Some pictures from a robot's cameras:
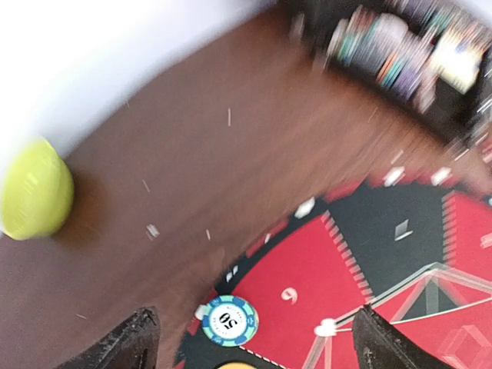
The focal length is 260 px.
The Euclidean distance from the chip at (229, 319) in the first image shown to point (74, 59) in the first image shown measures 12.0 inches.
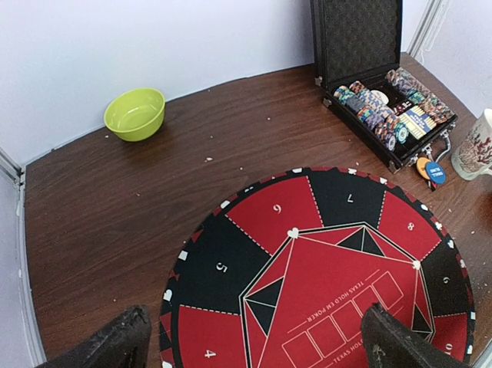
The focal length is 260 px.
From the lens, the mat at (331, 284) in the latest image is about 12.6 inches away.
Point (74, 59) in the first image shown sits 8.4 inches from the camera.
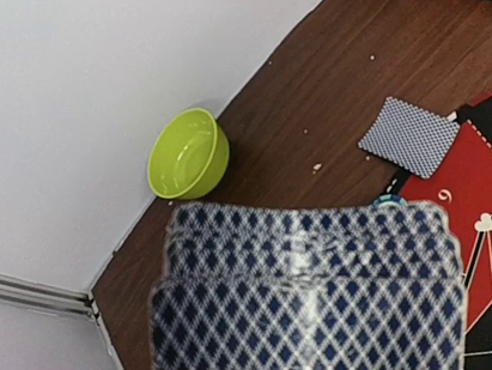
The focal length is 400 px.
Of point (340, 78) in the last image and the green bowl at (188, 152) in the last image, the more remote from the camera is the green bowl at (188, 152) in the last image.
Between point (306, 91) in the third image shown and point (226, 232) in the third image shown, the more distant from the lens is point (306, 91) in the third image shown.
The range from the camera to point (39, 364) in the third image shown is 18.2 inches.
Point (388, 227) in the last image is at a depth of 2.6 inches.
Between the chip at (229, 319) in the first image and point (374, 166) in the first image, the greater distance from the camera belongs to point (374, 166) in the first image.
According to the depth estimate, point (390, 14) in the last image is 16.5 inches from the camera.
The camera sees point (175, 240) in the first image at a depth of 8.9 inches.
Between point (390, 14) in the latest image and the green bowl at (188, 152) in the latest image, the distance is 11.8 inches.
